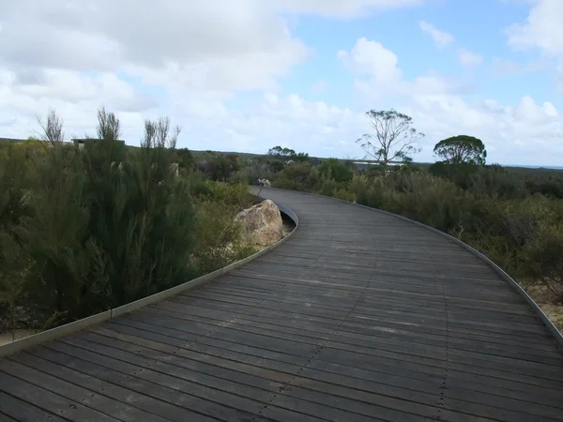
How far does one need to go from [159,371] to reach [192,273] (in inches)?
105

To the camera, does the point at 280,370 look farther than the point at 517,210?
No

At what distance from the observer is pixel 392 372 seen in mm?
3424

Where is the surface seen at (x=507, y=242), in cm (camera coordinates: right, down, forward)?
(445, 62, 898)

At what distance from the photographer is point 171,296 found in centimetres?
534

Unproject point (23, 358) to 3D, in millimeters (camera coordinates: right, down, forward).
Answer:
(-2004, 1150, 3547)

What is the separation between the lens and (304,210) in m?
14.9

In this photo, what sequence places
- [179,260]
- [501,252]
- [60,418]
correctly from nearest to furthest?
[60,418] < [179,260] < [501,252]

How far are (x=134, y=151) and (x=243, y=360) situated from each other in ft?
10.3

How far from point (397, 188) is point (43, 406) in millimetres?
17115

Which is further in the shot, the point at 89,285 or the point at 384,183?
the point at 384,183

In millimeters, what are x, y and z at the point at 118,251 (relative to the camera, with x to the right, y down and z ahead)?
(-1770, 444, 4957)

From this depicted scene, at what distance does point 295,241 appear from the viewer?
936 cm

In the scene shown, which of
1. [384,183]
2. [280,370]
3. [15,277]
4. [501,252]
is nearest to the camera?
[280,370]

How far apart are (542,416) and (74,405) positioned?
9.60 ft

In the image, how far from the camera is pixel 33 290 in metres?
4.61

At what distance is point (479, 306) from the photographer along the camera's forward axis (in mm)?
5129

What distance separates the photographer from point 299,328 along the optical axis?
4.38 meters

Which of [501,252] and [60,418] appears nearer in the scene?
[60,418]

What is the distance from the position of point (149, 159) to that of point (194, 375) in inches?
114

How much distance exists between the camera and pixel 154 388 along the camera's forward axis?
10.3ft

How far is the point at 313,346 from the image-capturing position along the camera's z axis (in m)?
3.93

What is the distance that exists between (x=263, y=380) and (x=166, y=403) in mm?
701
